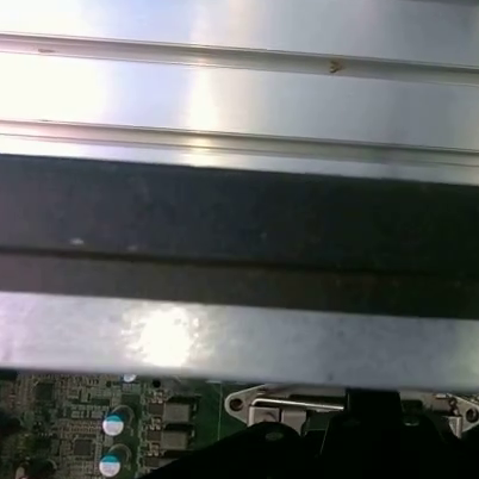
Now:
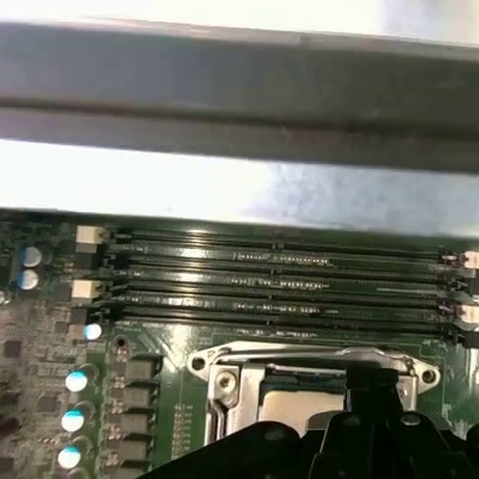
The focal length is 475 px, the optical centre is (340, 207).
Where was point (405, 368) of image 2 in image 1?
[449, 408]
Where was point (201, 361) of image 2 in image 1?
[239, 402]
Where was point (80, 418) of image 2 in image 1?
[116, 464]
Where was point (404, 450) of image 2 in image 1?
on the gripper
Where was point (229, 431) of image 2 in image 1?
hidden
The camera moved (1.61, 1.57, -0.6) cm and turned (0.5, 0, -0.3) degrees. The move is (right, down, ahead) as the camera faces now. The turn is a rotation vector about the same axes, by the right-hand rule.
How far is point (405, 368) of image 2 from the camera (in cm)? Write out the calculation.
Same point in image 1: (449, 408)
Lens distortion: small
With the camera's turn undone = (449, 408) rotated by (-0.5, 0, 0.3) degrees = (448, 413)
Disparity in y = 413 - 368 = 45 px
Pixels from centre = 413 - 207 = 206 px
Depth = (focal length * move down - pixels from centre * move ahead) / disparity = (475 * 1.57 - 206 * (-0.6)) / 45 = (745.75 - (-123.6)) / 45 = 869.35 / 45 = 19.3 cm
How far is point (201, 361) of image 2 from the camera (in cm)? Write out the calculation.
Same point in image 1: (239, 402)
Lens distortion: small
With the camera's turn undone = (239, 402) rotated by (-0.5, 0, 0.3) degrees = (238, 406)
Disparity in y = 406 - 361 = 45 px
Pixels from centre = 406 - 207 = 199 px
Depth = (focal length * move down - pixels from centre * move ahead) / disparity = (475 * 1.57 - 199 * (-0.6)) / 45 = (745.75 - (-119.4)) / 45 = 865.15 / 45 = 19.2 cm
